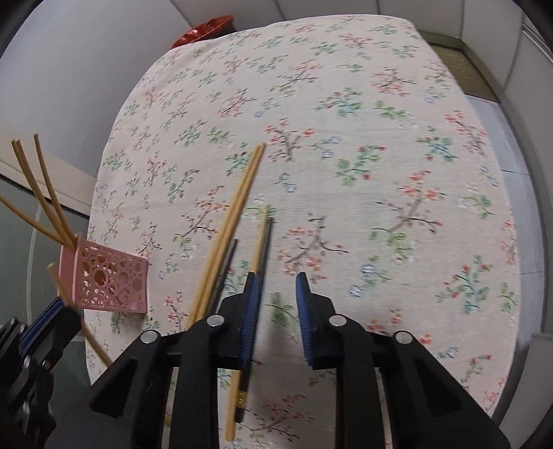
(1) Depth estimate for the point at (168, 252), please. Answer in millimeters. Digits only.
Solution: 220
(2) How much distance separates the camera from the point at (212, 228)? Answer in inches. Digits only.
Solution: 8.2
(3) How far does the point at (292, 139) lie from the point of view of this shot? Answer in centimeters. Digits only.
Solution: 20.5
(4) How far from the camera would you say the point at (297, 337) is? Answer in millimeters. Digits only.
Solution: 151
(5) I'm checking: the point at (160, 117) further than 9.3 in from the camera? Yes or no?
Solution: yes
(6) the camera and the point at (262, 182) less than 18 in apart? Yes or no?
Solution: yes
